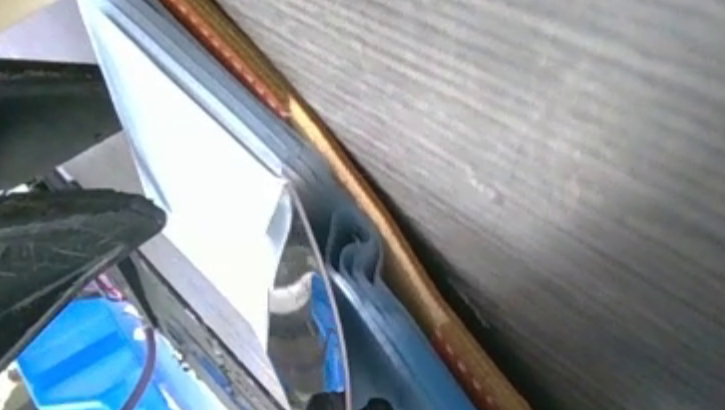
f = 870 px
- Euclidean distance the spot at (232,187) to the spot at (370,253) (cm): 3.8
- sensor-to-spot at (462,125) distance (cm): 10.2
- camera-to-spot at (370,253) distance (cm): 13.4
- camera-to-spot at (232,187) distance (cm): 16.1
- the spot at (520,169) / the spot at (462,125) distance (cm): 1.0
